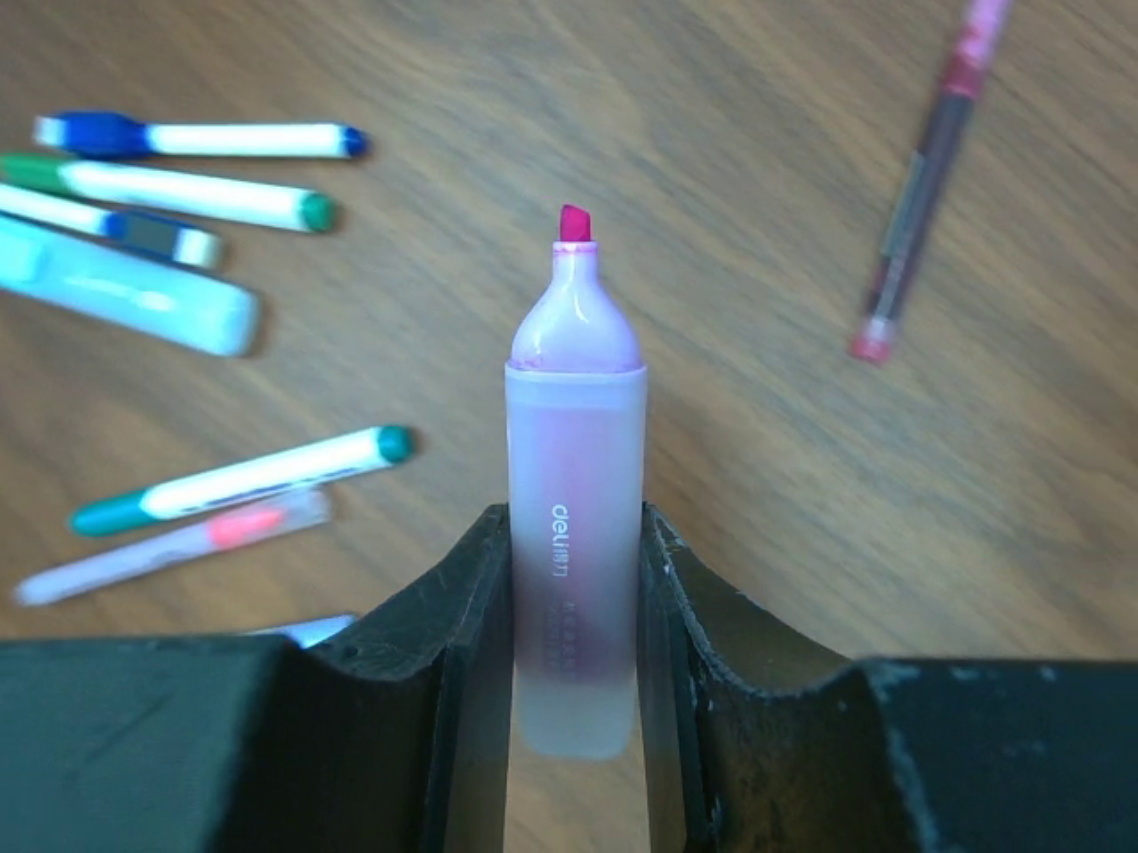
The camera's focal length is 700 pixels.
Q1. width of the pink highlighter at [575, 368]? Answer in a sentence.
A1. I'd put it at 2.3 cm.

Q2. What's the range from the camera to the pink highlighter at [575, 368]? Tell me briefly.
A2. About 11.3 cm.

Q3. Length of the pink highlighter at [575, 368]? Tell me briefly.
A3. Probably 10.2 cm.

